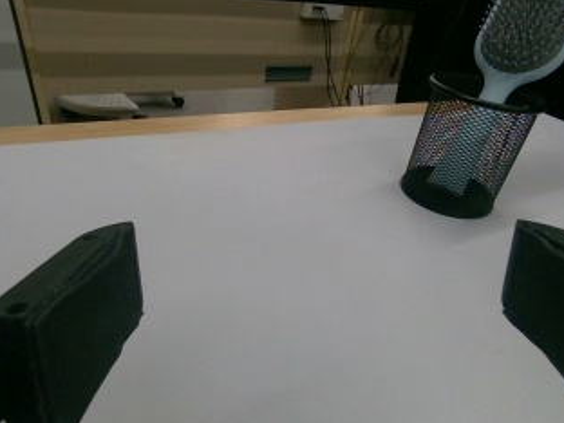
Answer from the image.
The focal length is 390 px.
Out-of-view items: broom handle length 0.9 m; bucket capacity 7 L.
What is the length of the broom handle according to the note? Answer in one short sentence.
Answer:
The broom handle is 0.9 m long.
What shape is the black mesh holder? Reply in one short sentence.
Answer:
It is a round, open-topped cylinder.
How much more distant from the viewpoint is the point at [263, 205] than the point at [114, 389] in m? Round it.
Answer:
0.14
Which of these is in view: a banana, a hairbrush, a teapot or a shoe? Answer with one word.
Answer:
Hairbrush
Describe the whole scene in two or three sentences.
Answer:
A white tabletop with a light wooden edge fills most of the view, and a black mesh holder with a pale blue brush in it stands at the right. Two dark gripper fingers show at the left and right edges. Behind the table are a beige surface and some hanging cables.
